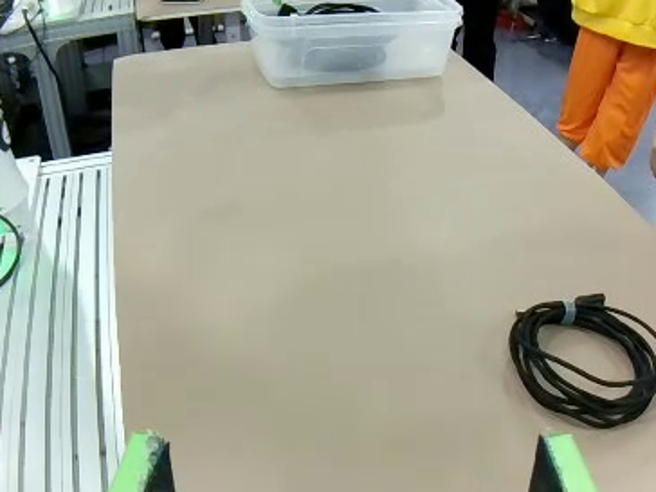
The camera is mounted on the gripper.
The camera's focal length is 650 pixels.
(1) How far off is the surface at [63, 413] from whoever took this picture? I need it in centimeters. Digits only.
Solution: 65.9
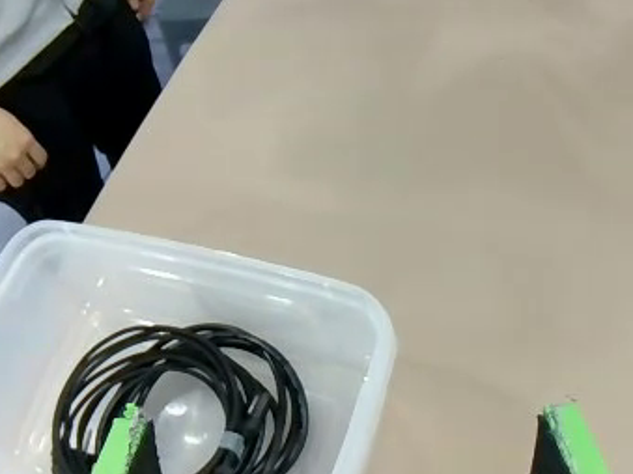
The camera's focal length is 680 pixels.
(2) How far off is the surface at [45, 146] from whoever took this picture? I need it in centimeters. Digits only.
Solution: 96.2
